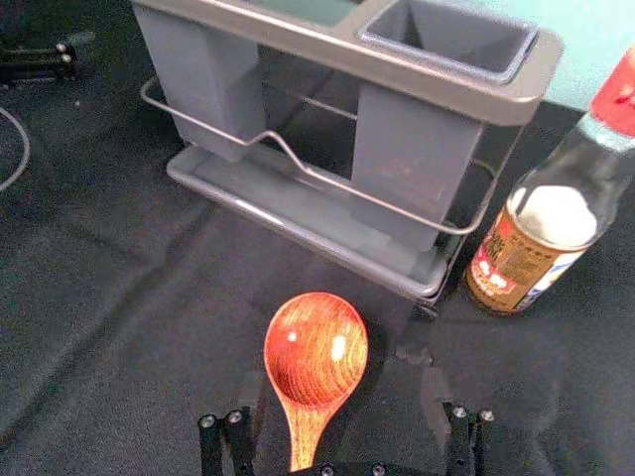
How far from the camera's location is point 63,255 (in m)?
0.289

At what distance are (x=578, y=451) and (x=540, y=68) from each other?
0.692ft

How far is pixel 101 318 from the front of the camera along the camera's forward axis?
10.37 inches

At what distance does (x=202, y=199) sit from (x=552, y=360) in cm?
27.7

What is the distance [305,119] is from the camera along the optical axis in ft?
1.236

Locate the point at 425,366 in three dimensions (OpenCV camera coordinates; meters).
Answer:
(0.068, 0.080, 0.244)

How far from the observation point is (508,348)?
0.252m

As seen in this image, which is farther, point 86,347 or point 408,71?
point 86,347

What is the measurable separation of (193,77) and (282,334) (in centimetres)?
16.6

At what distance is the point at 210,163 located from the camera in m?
0.336

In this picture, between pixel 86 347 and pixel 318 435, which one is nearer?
pixel 318 435

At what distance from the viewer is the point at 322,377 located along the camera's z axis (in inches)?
8.84

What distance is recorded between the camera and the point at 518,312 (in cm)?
26.4

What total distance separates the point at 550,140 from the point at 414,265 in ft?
0.680

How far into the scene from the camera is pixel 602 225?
185 mm

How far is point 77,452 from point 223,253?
0.148 meters

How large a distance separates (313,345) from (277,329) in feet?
0.076

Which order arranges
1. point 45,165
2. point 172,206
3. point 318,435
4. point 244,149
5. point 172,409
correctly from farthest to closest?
point 45,165, point 172,206, point 244,149, point 172,409, point 318,435

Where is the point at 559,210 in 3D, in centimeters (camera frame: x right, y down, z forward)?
(11.6, -1.3, 18.6)

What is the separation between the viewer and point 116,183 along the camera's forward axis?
32.7 cm

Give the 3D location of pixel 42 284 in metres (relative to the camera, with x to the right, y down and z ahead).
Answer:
(-0.197, 0.032, 0.277)

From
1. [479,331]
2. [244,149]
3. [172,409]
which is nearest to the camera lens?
[172,409]

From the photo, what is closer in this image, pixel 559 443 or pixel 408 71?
pixel 408 71
